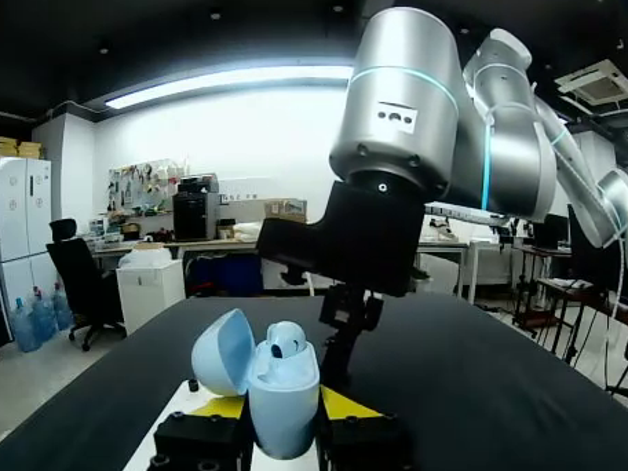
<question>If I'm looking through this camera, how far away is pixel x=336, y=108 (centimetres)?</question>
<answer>306.3 centimetres</answer>
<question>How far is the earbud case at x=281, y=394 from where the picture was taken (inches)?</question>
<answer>3.2 inches</answer>
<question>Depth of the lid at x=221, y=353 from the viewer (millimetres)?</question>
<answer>85 millimetres</answer>
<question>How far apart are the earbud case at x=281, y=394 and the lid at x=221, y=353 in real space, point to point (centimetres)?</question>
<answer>2.4 centimetres</answer>
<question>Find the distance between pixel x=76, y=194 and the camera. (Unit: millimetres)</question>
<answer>2693 millimetres</answer>
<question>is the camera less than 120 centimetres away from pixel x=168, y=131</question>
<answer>no</answer>
